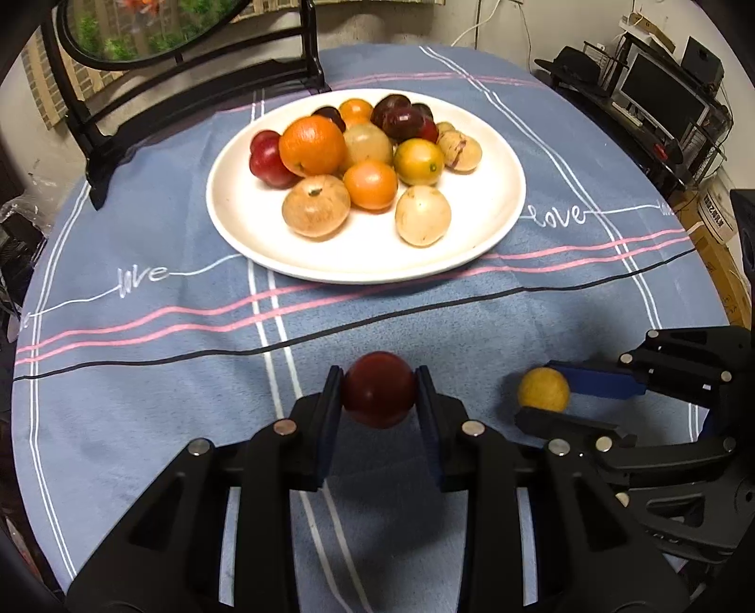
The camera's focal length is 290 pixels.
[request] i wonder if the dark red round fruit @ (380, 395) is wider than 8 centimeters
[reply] Nope
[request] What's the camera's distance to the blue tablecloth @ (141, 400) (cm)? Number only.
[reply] 14
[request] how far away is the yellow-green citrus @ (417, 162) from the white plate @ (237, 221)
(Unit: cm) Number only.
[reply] 13
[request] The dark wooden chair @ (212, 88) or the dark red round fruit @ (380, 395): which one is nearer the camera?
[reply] dark red round fruit
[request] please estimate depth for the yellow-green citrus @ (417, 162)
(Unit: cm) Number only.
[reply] 19
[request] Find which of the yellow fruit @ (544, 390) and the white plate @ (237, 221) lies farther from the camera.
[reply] white plate
